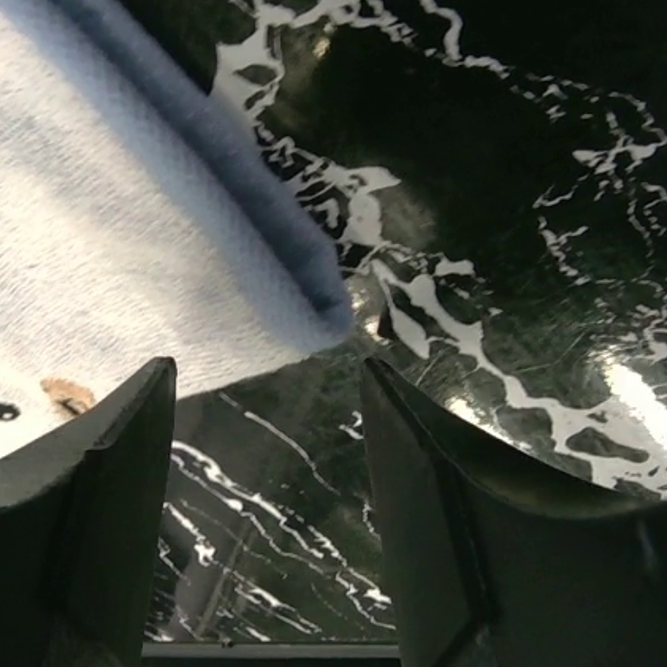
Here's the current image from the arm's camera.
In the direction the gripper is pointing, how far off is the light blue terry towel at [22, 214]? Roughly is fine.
Approximately 3 cm.
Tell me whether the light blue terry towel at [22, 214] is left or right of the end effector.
Left.
